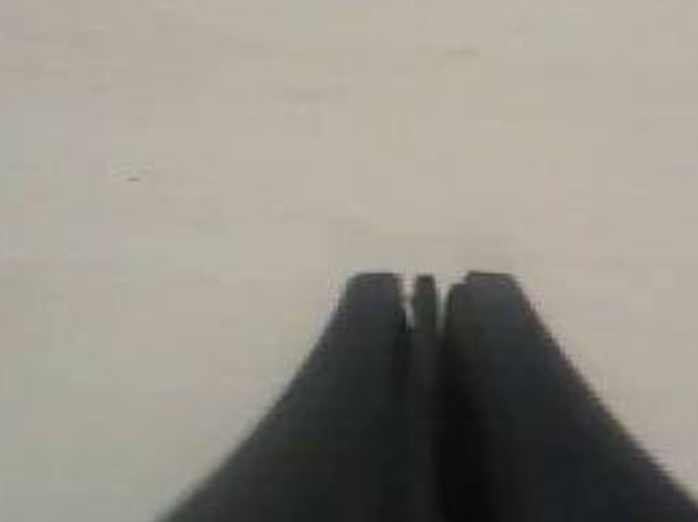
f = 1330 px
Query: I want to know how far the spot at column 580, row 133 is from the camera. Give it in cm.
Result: 53.0 centimeters
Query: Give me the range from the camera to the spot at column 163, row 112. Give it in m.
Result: 0.540 meters
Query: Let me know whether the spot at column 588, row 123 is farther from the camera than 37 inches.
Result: no
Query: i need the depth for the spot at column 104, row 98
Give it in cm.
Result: 54.8 centimeters
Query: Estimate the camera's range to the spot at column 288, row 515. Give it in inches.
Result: 3.1 inches
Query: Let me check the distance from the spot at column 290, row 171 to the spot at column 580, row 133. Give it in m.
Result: 0.119 meters
